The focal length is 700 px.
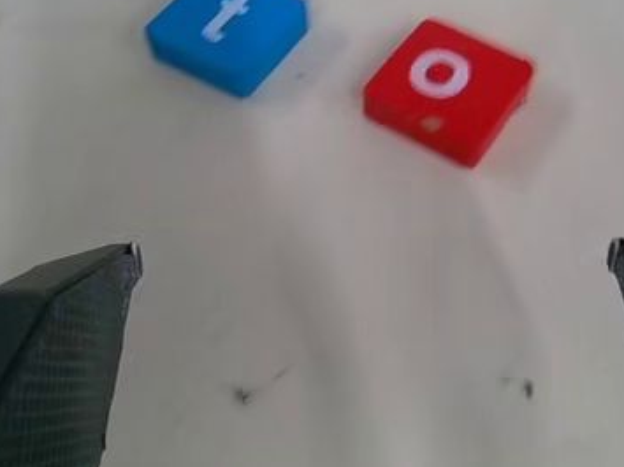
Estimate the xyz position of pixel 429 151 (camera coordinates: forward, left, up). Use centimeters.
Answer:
(16.8, -2.9, 2.0)

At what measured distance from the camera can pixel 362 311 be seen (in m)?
0.15

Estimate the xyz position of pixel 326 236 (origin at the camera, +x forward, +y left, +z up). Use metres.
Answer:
(0.159, -0.003, -0.001)

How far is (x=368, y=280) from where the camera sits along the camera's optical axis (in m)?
0.15

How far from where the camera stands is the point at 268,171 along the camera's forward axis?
169 millimetres

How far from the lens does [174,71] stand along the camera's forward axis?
186 millimetres

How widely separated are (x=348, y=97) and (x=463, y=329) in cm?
6.9

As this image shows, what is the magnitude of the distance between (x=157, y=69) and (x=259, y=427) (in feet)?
0.33

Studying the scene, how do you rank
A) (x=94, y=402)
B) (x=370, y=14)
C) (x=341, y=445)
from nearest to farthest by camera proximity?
1. (x=94, y=402)
2. (x=341, y=445)
3. (x=370, y=14)

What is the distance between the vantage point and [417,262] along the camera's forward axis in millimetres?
154

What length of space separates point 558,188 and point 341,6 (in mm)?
81

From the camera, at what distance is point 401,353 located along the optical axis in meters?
0.14

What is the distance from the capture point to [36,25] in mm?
198

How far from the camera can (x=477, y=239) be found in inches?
6.15

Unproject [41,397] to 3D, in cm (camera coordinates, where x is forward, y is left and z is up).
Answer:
(7.1, 2.7, -1.6)

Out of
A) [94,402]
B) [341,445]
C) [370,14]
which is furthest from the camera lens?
[370,14]

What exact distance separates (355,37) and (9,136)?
9.5 centimetres

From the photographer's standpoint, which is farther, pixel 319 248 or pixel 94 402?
pixel 319 248

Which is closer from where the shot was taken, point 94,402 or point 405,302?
point 94,402

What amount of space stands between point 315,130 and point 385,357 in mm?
62

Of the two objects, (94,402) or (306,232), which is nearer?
(94,402)

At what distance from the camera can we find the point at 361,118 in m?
0.17

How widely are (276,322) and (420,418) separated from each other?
36 millimetres
